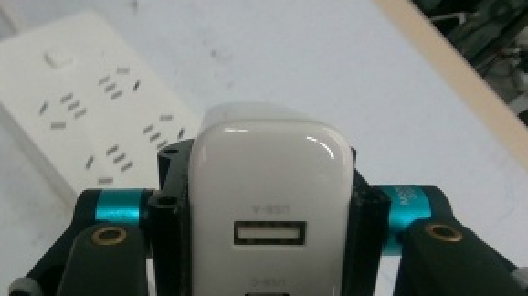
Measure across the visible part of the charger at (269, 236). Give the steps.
True span ~ 3.4 cm
Endpoints: (192, 229), (343, 244)
Apparent span = sqrt((343 - 192)**2 + (244 - 229)**2) = 152 px
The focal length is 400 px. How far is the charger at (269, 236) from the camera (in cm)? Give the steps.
Depth = focal length * true span / apparent span = 400 * 3.4 / 152 = 8.9 cm
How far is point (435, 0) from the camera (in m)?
1.313
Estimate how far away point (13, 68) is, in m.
0.219
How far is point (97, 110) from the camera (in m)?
0.224
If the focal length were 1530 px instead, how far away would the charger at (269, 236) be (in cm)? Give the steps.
Depth = focal length * true span / apparent span = 1530 * 3.4 / 152 = 34.2 cm
